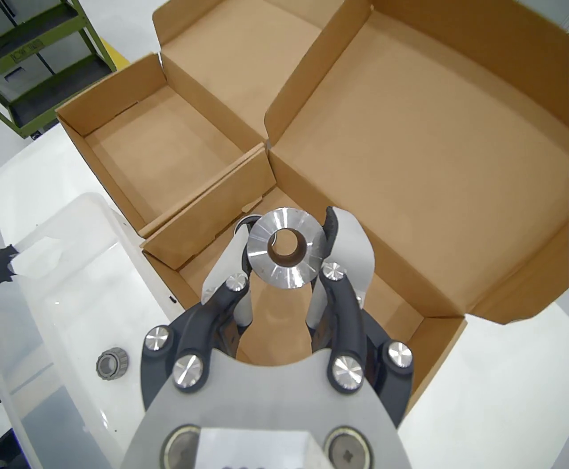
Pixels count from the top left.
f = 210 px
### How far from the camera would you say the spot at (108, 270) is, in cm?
Roughly 30.8 cm.

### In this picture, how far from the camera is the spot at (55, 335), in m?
Roughly 0.277 m.

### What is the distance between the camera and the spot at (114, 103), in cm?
Roughly 38.9 cm.

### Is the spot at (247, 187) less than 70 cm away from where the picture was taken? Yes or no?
Yes.

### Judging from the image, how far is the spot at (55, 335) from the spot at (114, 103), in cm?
Roughly 40.4 cm.

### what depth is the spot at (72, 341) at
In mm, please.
Roughly 275 mm.

